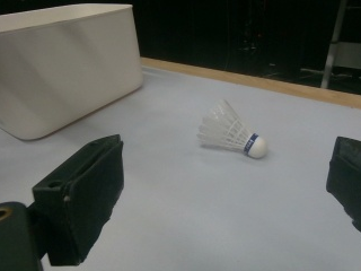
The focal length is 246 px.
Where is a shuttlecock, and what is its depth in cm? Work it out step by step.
Pixel: (231, 133)
Edges: (206, 115), (246, 156)
Size in pixels = sqrt((246 - 206)^2 + (156 - 115)^2) = 57 px
Actual size: about 7.1 cm
Distance = focal length * actual size / size in pixels = 246 * 7.1 / 57 = 30.6 cm
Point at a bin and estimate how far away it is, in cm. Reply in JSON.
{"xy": [46, 62], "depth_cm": 32.1}
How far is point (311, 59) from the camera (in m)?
1.78
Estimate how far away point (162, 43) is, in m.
1.65
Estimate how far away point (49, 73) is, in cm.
32.9
